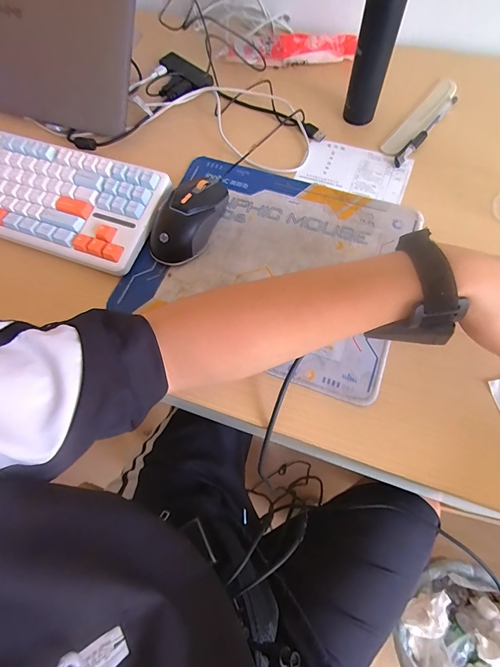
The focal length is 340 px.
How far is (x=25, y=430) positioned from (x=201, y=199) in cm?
28.6

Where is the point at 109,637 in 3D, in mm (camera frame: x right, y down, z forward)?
(-79, 172, 191)

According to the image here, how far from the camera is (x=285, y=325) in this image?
25.3 centimetres

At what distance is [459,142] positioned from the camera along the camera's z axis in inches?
17.20

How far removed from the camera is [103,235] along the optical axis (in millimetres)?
377

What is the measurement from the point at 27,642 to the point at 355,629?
0.38 meters

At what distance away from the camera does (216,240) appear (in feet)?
1.27

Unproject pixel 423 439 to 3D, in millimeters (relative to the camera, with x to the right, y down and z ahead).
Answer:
(157, 95, 304)

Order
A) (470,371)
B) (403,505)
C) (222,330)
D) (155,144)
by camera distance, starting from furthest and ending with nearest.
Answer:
(155,144) > (403,505) > (470,371) > (222,330)

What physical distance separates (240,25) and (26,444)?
66.6cm

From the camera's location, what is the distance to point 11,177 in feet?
1.36

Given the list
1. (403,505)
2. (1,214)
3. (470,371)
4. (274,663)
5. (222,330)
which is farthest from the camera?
(403,505)

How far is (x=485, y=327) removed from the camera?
23.3cm

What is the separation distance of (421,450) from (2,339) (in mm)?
341

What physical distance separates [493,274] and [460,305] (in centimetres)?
2.8

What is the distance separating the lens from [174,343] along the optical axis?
0.858 feet

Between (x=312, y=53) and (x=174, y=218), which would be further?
(x=312, y=53)

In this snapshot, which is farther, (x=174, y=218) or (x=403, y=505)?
(x=403, y=505)

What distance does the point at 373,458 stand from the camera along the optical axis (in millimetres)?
304

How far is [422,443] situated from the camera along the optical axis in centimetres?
30.3

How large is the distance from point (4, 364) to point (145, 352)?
88 millimetres

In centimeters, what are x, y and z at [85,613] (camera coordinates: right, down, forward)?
(-9.1, 15.6, 18.7)
